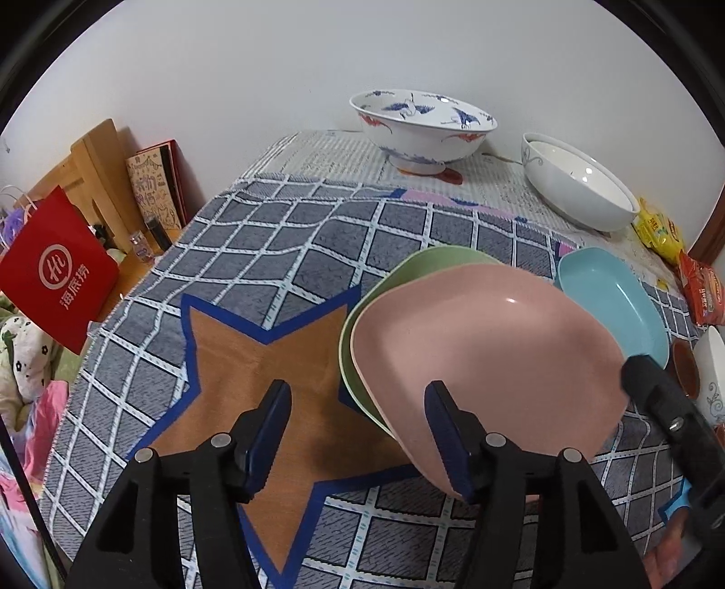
lens-to-glossy pink rounded-square plastic plate at (x=490, y=363) distance (centimeters) = 14.4
pixel (x=193, y=438) range from camera (centimeters) = 13.0
depth of pixel (x=234, y=238) (centimeters) = 22.8
more distant of pixel (x=398, y=173) / pixel (x=449, y=400) = pixel (x=398, y=173)
farther item, pixel (x=148, y=411) vs pixel (x=446, y=98) = pixel (x=446, y=98)
pixel (x=435, y=420) observed depth (centimeters) = 9.6
